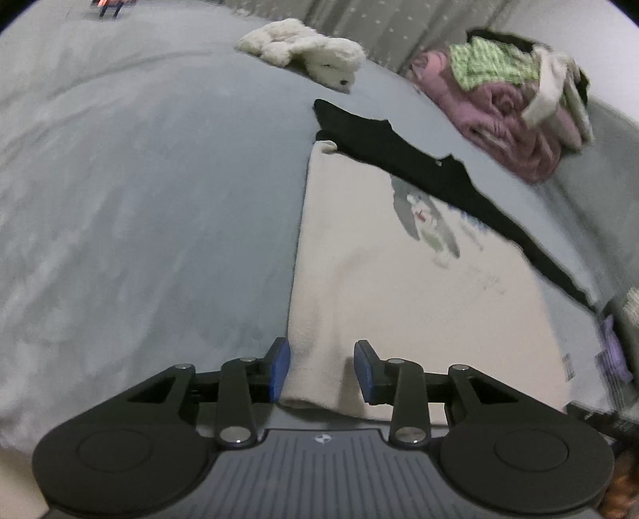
In this image, pixel [304, 100] is behind the grey bed cover near [140, 200] by roughly 23 cm.
Looking through the camera, the cream shirt near [399, 280] is about 23 cm away.
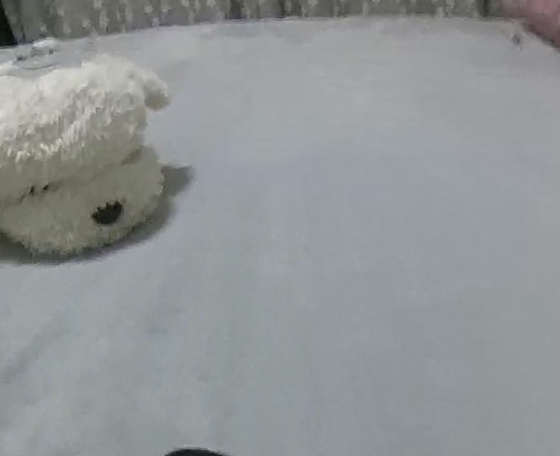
In this image, pixel [231, 239] is behind pixel [284, 288] by roughly 6 cm.
Looking through the camera, pixel [104, 129] is about 38 cm away.
